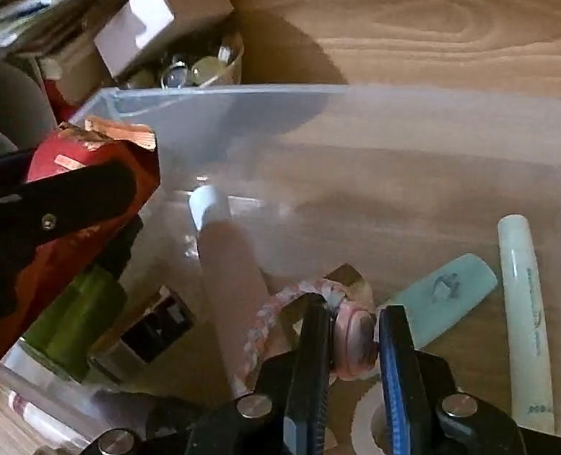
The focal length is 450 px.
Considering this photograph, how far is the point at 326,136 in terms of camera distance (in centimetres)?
20.2

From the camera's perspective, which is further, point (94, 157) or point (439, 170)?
point (439, 170)

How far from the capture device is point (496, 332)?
6.50 inches

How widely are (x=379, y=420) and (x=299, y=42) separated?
0.849 feet

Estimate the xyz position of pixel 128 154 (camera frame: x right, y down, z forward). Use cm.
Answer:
(-5.5, -2.5, 15.1)

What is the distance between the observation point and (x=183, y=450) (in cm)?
7.5

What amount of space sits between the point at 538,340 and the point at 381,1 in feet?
0.728

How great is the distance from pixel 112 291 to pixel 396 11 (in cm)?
23.4

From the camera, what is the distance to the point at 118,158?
147mm

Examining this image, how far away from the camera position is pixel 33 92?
0.276 m

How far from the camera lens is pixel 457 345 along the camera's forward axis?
16.8 centimetres

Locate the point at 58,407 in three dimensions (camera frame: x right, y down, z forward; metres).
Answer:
(-0.108, 0.085, 0.181)

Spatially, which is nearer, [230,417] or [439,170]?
[230,417]

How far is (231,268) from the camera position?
196 mm

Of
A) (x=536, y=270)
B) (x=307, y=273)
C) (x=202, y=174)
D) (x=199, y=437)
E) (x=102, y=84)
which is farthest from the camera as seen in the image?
(x=102, y=84)

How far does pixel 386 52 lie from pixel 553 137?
0.155m

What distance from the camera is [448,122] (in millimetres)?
171

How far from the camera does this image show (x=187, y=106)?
0.220 metres

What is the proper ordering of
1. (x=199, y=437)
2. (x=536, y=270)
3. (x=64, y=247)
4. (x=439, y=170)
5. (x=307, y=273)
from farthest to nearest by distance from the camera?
1. (x=307, y=273)
2. (x=439, y=170)
3. (x=536, y=270)
4. (x=64, y=247)
5. (x=199, y=437)

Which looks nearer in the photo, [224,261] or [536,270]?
[536,270]

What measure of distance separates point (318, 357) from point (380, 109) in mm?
120

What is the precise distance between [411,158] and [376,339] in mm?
104

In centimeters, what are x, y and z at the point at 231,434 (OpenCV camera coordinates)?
(-0.9, 3.6, 7.2)
